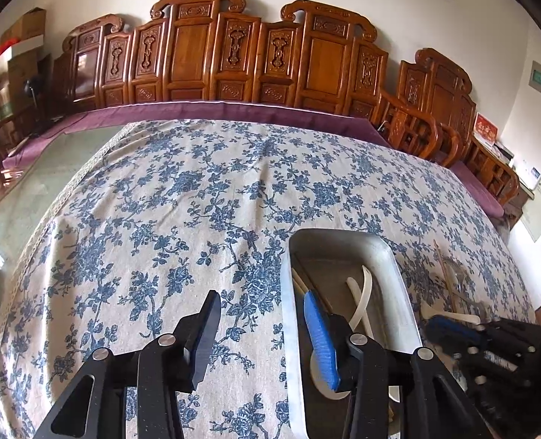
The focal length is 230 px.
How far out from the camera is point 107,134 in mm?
473

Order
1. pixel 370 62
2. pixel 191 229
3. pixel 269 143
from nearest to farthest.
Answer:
1. pixel 191 229
2. pixel 269 143
3. pixel 370 62

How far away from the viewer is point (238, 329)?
20.3 cm

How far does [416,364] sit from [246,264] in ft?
0.720

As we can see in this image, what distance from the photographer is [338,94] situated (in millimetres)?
1067

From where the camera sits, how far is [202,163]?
400 mm

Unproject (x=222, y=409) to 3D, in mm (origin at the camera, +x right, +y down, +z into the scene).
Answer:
(-40, 161, 145)

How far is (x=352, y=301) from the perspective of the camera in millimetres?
238

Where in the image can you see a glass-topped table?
[38, 189]

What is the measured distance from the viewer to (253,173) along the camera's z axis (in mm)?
391

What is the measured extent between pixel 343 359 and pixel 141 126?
0.631 metres

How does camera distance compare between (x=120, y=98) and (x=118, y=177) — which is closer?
(x=118, y=177)

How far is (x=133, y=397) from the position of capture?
0.437 feet

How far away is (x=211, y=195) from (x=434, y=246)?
388 millimetres

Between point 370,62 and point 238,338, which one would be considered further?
point 370,62

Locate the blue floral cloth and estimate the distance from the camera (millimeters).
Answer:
(188, 208), 312 millimeters

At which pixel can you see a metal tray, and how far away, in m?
(286, 283), 0.198 m

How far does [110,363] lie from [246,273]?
199mm

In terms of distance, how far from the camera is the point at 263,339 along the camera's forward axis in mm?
200

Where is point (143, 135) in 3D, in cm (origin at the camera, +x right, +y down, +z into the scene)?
(-29.6, -20.4, 46.5)
